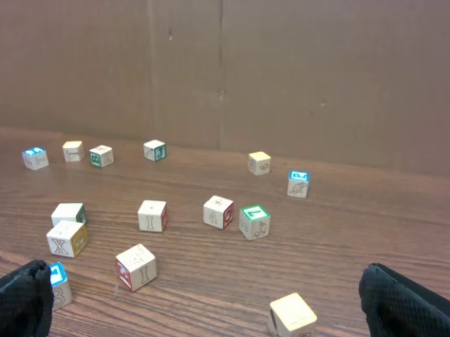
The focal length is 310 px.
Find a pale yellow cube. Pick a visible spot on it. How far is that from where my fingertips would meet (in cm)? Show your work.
Where the fingertips would meet: at (213, 277), depth ≈ 9.5 cm
Pale yellow cube: at (293, 314), depth ≈ 25.7 cm
Ahead = object depth - fingertip depth = 25.7 - 9.5 = 16.2 cm
Right of the fingertips ≈ 6.7 cm
Down from the fingertips ≈ 9.1 cm
Total distance = √(ahead² + right² + down²) = √(16.2² + 6.7² + 9.1²) = 19.8 cm
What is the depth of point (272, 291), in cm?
31.6
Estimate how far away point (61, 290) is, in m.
0.288
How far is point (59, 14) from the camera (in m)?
0.627
